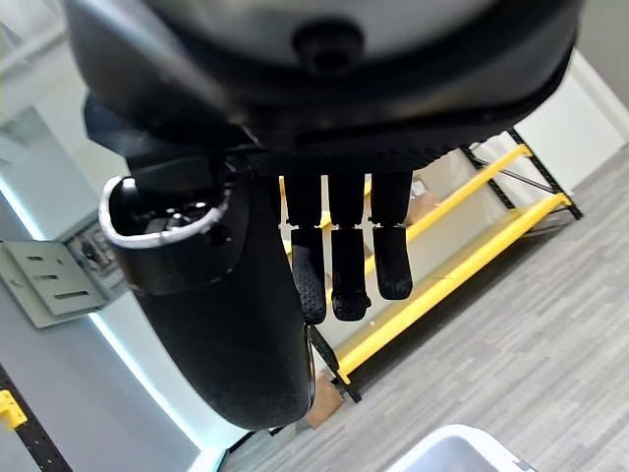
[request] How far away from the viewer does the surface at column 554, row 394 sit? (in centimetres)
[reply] 79.5cm
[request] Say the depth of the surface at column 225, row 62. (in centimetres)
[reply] 4.5cm
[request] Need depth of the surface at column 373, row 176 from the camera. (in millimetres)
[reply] 137mm
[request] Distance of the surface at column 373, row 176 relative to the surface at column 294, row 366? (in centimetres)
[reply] 9.3cm
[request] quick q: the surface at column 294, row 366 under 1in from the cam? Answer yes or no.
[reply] no
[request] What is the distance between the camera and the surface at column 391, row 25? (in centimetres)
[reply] 4.1cm
